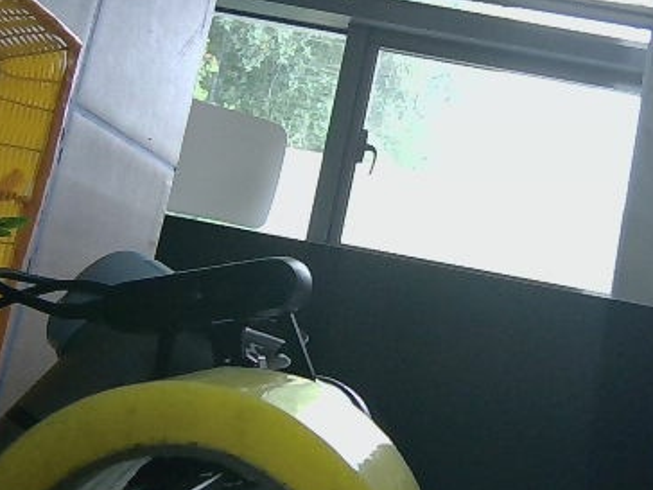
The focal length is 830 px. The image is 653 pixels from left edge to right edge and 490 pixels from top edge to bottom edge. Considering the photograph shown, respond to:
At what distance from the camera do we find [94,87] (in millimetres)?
1048

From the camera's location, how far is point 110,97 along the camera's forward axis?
110.3cm

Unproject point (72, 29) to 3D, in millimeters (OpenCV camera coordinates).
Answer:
(-285, -243, 964)

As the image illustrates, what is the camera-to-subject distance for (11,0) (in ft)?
2.345

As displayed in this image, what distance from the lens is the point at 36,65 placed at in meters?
0.820

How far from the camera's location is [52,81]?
2.709 ft

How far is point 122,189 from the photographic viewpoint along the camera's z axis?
121.0cm

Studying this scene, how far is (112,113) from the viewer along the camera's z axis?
3.673 feet

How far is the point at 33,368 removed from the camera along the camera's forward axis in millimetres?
1055

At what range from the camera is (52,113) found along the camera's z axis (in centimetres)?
82.6
